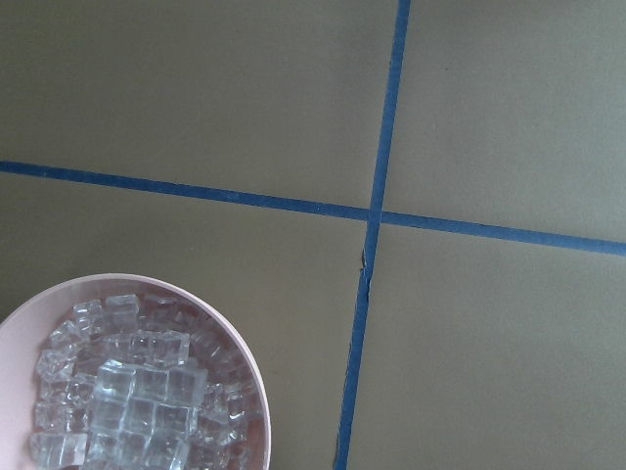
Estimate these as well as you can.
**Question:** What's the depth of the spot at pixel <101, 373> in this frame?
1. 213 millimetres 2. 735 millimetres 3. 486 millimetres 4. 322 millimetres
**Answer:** 4.

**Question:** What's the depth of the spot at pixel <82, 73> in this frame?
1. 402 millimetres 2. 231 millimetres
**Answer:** 1.

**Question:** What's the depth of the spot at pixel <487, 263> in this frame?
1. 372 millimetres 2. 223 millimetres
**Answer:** 1.

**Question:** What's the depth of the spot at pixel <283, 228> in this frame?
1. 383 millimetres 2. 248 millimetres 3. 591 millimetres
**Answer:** 1.

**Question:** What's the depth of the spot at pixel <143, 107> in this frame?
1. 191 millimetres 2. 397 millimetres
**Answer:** 2.

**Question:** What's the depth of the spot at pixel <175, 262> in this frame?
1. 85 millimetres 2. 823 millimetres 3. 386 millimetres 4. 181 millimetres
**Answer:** 3.

